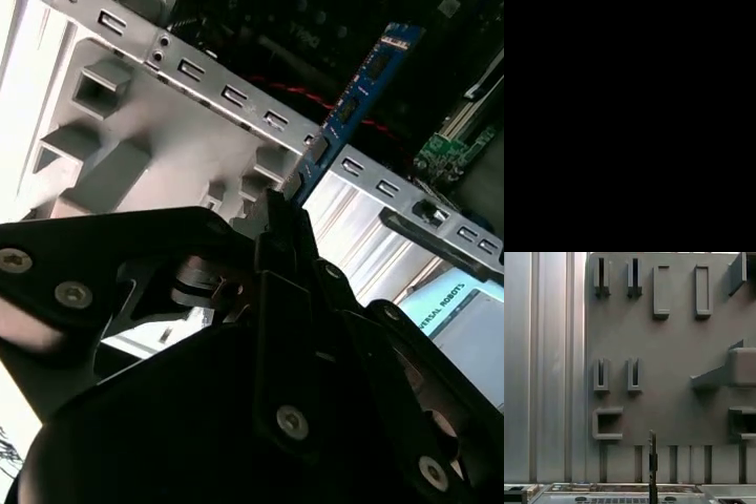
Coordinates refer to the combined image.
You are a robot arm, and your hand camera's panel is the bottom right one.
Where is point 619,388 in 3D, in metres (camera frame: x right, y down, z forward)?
(-0.012, 0.012, 0.380)

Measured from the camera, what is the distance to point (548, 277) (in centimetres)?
39.8

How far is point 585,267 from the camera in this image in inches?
15.72

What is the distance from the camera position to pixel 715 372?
11.40 inches

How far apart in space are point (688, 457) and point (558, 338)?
198mm

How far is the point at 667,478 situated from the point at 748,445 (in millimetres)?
99

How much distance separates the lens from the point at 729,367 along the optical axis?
0.251 meters

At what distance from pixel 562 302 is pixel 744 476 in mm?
286

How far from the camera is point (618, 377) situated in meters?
0.381

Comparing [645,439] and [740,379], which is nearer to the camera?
[740,379]

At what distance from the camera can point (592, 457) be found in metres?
0.379

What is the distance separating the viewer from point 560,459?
0.378m

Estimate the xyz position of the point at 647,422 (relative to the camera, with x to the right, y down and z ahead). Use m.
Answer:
(0.020, 0.050, 0.379)

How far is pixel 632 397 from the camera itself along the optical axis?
380mm

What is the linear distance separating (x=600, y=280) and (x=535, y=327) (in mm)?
91

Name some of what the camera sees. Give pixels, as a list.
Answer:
- thin dark blade (653, 476)

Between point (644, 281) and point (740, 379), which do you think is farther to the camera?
point (644, 281)
